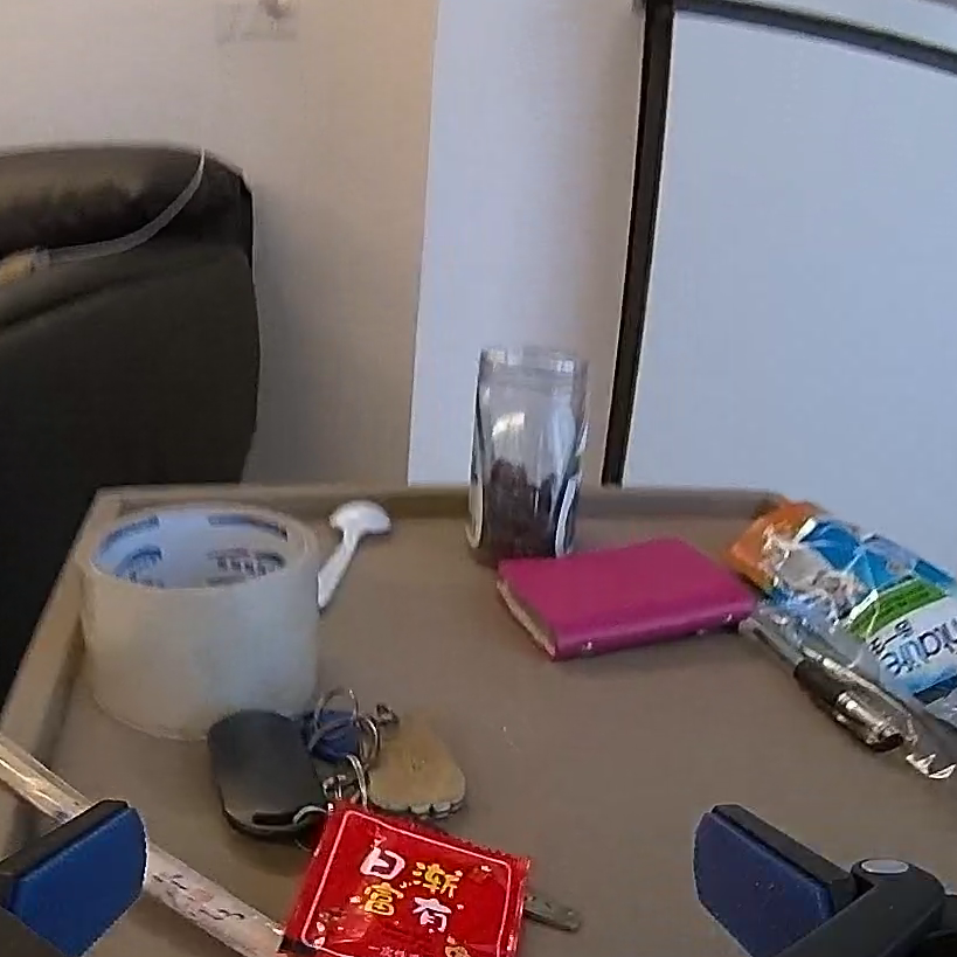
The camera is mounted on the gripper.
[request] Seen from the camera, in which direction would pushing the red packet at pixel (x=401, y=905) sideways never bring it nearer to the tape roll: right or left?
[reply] Right
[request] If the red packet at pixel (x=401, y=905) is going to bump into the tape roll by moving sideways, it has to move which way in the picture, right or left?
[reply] Left
